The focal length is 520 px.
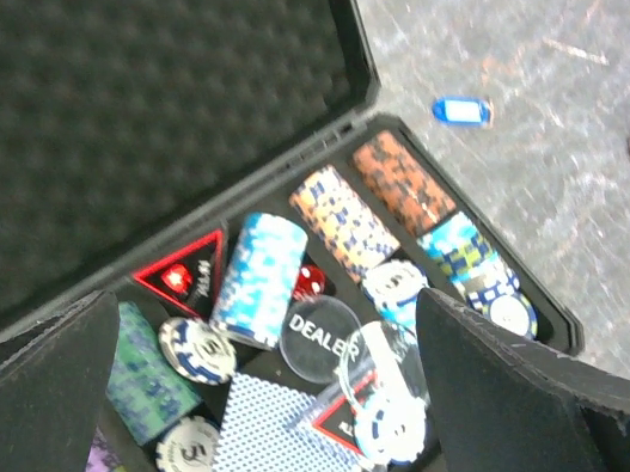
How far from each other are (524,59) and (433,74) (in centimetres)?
9.9

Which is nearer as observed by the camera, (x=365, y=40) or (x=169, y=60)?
(x=169, y=60)

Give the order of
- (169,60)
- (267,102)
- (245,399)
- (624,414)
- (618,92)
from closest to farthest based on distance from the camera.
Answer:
(624,414) < (245,399) < (169,60) < (267,102) < (618,92)

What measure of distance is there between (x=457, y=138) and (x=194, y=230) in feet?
0.824

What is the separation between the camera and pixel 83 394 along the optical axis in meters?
0.116

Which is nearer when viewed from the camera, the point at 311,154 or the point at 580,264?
the point at 311,154

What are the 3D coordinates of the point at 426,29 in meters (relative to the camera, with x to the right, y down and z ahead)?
(0.100, -0.189, 0.481)

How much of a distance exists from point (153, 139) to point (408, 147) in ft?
0.576

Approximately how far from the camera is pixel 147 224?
311 millimetres

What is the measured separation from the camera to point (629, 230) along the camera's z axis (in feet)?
1.518

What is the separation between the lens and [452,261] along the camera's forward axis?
0.336 m

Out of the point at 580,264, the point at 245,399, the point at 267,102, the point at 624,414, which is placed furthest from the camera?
the point at 580,264

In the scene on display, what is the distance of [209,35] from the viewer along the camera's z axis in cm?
31.0

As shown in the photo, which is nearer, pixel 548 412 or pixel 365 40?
pixel 548 412

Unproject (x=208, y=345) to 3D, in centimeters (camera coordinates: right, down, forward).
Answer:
(-6.0, 6.1, 28.6)

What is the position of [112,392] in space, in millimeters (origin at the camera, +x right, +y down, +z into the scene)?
(-105, 81, 259)

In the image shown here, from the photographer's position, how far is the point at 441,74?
46.8 cm

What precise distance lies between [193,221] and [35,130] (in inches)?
3.97

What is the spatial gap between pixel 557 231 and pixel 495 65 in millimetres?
162

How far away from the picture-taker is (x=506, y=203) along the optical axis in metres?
0.440

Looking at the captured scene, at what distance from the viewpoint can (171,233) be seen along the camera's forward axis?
1.001 ft

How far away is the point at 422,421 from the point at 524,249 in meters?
0.187

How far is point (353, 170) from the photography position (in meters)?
0.352
